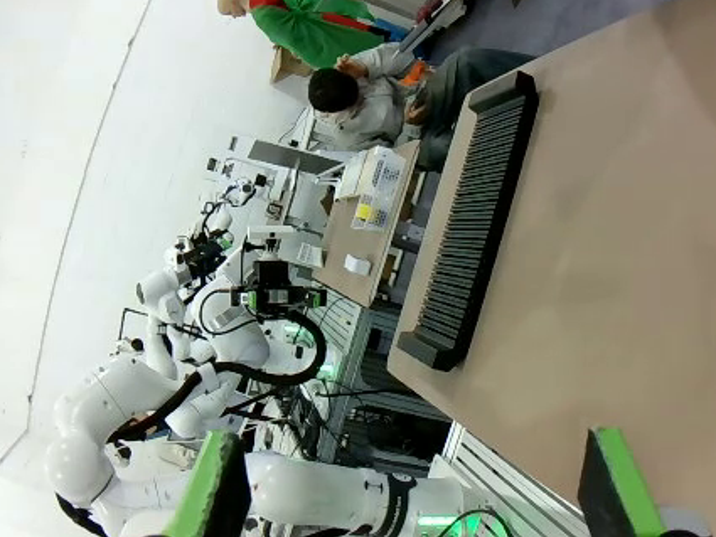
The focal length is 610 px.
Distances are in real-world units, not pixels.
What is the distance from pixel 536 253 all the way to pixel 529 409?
0.216 m

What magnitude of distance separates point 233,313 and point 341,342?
1.226m

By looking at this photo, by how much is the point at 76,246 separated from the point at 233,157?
1.635m

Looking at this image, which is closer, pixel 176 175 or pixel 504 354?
pixel 504 354

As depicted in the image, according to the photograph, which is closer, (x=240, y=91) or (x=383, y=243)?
(x=383, y=243)

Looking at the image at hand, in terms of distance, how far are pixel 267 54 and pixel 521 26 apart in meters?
2.732

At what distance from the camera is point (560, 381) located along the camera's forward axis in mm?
655

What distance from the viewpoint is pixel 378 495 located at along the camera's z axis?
99.6 centimetres

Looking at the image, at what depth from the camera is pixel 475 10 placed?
4.096 m

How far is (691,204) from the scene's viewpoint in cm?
52.5

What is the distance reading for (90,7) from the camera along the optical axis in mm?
4722

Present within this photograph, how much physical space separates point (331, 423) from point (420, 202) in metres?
1.027

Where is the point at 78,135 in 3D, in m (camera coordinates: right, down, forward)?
(-2.446, -1.151, 4.830)

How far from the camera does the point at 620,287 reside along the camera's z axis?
23.65 inches

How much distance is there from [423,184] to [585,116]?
5.997 ft

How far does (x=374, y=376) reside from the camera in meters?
2.265

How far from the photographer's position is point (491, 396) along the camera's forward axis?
0.789 m

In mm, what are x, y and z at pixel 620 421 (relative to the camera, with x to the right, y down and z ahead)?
(255, 150, 540)

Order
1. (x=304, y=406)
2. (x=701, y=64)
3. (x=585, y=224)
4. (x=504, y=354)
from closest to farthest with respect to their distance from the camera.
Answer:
1. (x=701, y=64)
2. (x=585, y=224)
3. (x=504, y=354)
4. (x=304, y=406)

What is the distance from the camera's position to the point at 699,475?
0.422 m

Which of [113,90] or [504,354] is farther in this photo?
[113,90]

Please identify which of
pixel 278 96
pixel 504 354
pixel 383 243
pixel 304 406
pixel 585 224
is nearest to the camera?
pixel 585 224

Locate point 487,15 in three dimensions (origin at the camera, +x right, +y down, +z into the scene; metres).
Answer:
(0.864, -1.718, 3.811)
